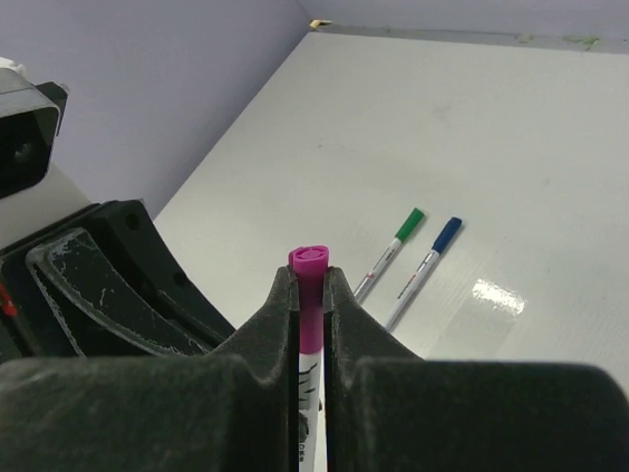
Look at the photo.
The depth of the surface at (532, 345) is 0.359m.
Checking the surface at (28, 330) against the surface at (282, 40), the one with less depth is the surface at (28, 330).
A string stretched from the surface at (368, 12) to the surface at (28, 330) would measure 0.711m.
